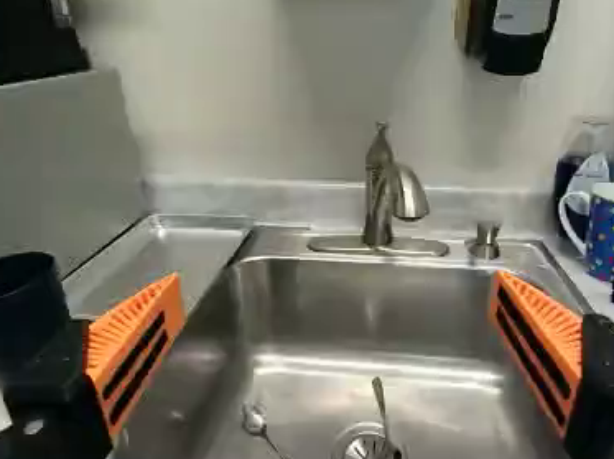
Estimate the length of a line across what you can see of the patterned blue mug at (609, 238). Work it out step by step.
Real size ≈ 15.4 cm
Endpoints: (609, 183), (609, 280)
Size in pixels = 280 - 183 = 97 px
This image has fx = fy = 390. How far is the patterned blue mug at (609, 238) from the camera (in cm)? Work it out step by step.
Depth = focal length × real size / size in pixels = 390 × 15.4 / 97 = 61.9 cm
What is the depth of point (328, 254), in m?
0.724
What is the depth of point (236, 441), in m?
0.609
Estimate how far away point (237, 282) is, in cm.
69.5
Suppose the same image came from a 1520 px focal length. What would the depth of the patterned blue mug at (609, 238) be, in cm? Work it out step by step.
Depth = focal length × real size / size in pixels = 1520 × 15.4 / 97 = 241.3 cm
